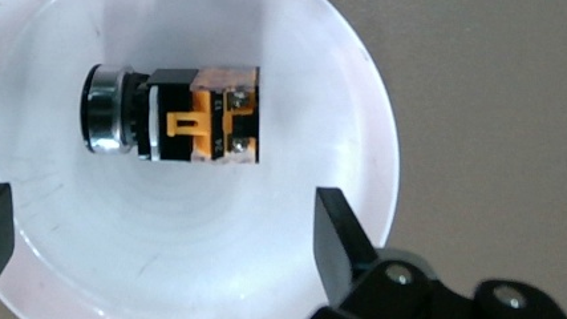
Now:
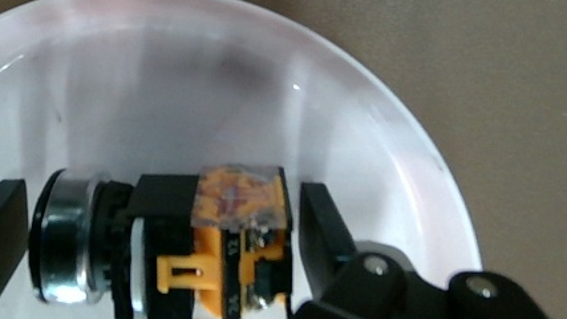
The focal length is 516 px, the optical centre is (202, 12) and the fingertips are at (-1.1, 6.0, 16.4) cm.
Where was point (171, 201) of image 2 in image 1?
[177, 78]
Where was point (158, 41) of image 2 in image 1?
out of view
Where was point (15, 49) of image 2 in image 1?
out of view
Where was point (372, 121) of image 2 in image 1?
[323, 31]
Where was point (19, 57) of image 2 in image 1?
out of view
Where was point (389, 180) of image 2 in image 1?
[335, 75]
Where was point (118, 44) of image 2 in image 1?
out of view
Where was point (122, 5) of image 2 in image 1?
out of view
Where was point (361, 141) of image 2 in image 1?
[316, 47]
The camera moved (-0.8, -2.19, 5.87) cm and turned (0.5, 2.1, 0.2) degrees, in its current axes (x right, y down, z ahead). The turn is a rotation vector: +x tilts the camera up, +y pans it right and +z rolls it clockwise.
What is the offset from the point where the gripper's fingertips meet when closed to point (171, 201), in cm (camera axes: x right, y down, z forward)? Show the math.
In image 1: (177, 78)
Lens distortion: small
Corrected for the turn = (177, 78) rotated by (-0.5, -2.1, -0.2) degrees = (158, 83)
Parallax in y = 83 − 201 = -118 px
Pixels from centre = 83 − 12 = 71 px
Depth = (focal length × move down − pixels from centre × move ahead) / parallax = (516 × (-2.19) − 71 × 5.87) / (-118) = (-1130.04 − 416.77) / (-118) = -1546.81 / (-118) = 13.1 cm
Right of the camera = (x − centre x) × depth / focal length = (171 − 202) × 13.1 / 516 = -0.8 cm
Down from the camera = (y − centre y) × depth / focal length = (201 − 12) × 13.1 / 516 = 4.8 cm
Offset = (right, down, depth) − fingertips = (-0.8, 4.8, 13.1) − (-1.1, 6.0, 16.4) = (0.3, -1.2, -3.3) cm
Between the fingers? maybe
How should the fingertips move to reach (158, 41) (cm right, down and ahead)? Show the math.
In image 1: out of view, so can't triangulate
Depth ≈ 15.0 cm
Right of the camera = (x − centre x) × depth / focal length = (158 − 202) × 15.0 / 516 = -1.3 cm
Down from the camera = (y − centre y) × depth / focal length = (41 − 12) × 15.0 / 516 = 0.8 cm
Offset = (right, down, depth) − fingertips = (-1.3, 0.8, 15.0) − (-1.1, 6.0, 16.4) = (-0.2, -5.2, -1.4) cm
Between the fingers? no
